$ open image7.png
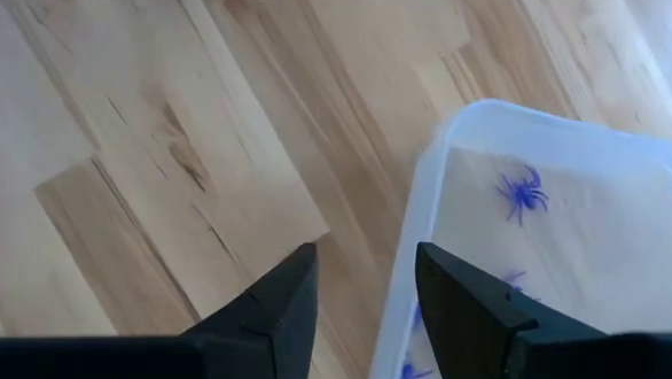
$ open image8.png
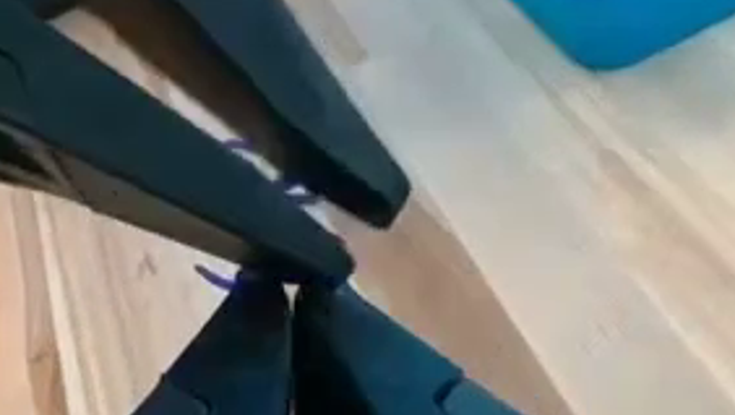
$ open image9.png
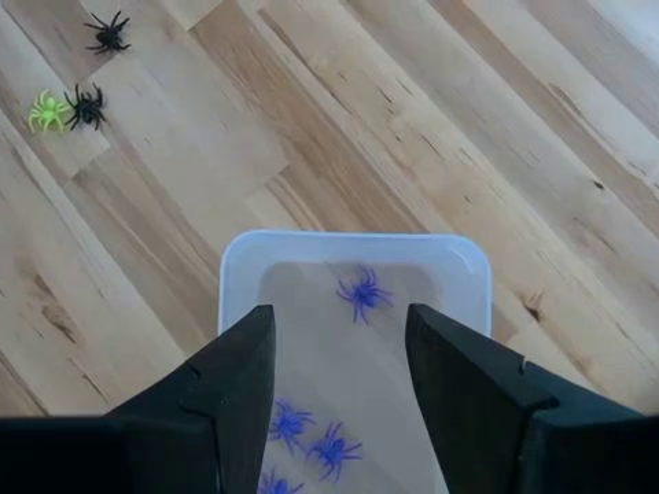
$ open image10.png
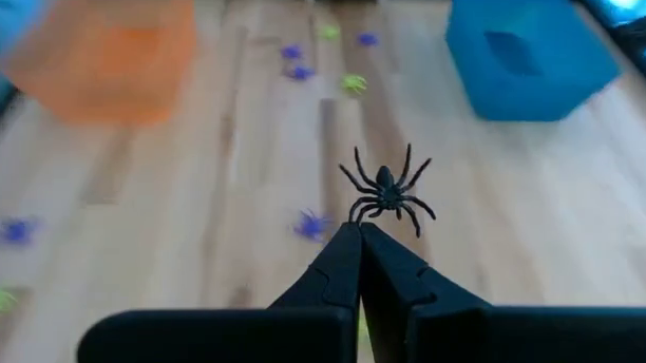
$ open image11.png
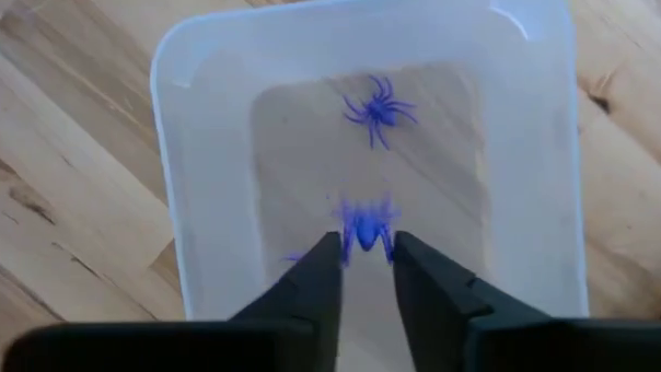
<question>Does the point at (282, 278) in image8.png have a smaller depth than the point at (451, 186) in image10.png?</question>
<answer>Yes.</answer>
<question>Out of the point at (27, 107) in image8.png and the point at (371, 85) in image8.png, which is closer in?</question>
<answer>point at (27, 107) in image8.png</answer>
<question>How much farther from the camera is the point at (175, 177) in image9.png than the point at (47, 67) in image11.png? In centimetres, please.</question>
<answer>9.6</answer>
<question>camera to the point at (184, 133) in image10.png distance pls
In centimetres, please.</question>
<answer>35.0</answer>
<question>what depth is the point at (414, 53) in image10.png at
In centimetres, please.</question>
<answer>43.3</answer>
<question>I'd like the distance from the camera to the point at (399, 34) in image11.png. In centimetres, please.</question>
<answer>16.3</answer>
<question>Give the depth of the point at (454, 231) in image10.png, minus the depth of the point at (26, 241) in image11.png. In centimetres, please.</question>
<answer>9.8</answer>
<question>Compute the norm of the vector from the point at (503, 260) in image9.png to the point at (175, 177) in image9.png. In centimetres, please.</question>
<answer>21.4</answer>
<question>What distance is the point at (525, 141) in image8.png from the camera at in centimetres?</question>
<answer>37.1</answer>
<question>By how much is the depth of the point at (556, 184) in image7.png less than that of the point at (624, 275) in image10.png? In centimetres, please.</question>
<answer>5.7</answer>
